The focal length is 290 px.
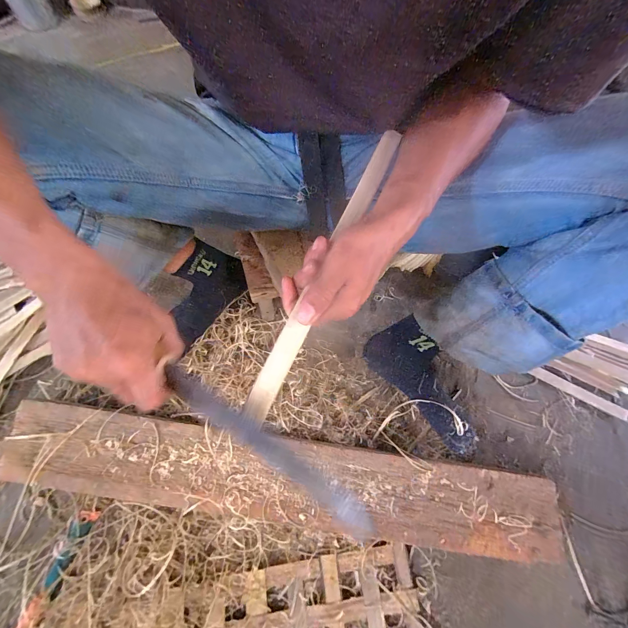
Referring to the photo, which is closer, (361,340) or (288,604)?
(288,604)

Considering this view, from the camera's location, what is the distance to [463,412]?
514 mm

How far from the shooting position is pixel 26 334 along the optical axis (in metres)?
0.52

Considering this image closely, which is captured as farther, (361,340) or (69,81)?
(361,340)

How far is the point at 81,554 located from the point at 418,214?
0.61 m

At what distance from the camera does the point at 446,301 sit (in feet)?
1.37

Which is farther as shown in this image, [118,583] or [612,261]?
[118,583]

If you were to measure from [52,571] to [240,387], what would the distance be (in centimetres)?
33.4

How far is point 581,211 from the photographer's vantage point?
0.29 m

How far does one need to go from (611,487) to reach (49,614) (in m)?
0.84

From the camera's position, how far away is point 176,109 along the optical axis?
0.31 meters

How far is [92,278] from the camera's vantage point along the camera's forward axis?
21.7 cm

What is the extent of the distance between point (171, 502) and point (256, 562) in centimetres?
15.0

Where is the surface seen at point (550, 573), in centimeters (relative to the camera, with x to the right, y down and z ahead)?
(34.6, 37.9, 42.1)

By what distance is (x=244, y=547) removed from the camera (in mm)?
426

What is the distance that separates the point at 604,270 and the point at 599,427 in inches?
15.26

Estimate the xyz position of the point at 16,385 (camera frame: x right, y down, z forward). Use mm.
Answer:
(-515, 124, 498)

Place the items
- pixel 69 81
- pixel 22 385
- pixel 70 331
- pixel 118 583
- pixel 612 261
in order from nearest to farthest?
1. pixel 70 331
2. pixel 69 81
3. pixel 612 261
4. pixel 118 583
5. pixel 22 385

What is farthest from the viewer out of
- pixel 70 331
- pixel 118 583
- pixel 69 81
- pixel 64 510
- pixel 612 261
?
pixel 64 510

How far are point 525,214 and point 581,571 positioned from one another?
53.6 centimetres

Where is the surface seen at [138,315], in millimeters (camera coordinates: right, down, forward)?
(-143, 1, 235)

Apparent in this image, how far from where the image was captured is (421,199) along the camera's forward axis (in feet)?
0.85

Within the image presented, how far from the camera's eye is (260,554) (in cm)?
42.3
